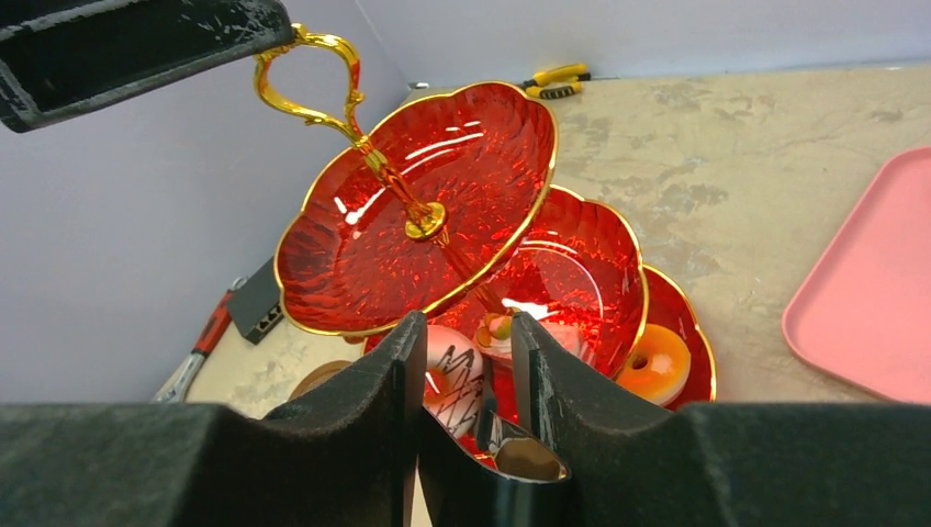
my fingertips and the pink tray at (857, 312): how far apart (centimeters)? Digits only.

33.2

